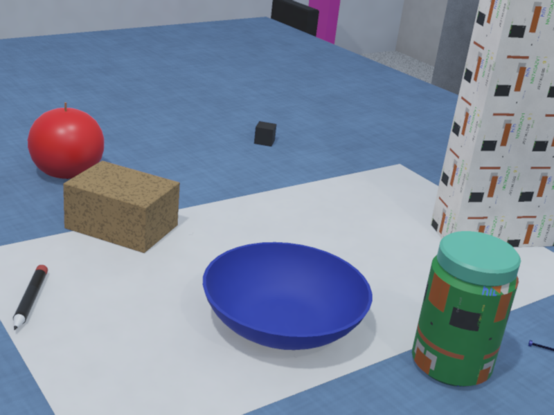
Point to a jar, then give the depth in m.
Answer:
(466, 308), 0.586 m

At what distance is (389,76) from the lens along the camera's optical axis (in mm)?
1378

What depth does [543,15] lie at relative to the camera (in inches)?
28.51

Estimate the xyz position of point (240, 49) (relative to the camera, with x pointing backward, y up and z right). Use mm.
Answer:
(-1434, 293, -67)

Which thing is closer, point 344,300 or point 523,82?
point 344,300

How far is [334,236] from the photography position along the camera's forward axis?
0.83 m

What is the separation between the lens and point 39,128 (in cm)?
84.6

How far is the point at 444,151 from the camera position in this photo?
3.557ft

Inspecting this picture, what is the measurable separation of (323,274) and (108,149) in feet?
1.27

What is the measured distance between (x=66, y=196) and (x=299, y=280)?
247 millimetres

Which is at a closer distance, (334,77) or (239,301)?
(239,301)

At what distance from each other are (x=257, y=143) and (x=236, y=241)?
267 millimetres

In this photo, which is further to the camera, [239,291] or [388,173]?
[388,173]

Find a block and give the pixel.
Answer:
(265, 133)

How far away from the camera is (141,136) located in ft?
3.34

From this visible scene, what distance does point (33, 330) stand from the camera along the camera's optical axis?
63.5 centimetres

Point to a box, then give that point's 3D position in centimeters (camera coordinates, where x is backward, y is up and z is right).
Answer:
[121,205], at (-74.5, 0.2, -15.0)

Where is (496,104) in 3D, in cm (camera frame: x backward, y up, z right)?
(-75.8, 10.2, 21.6)

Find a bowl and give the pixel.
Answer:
(287, 294)

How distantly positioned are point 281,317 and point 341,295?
60mm

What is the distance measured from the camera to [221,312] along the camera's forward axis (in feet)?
2.02
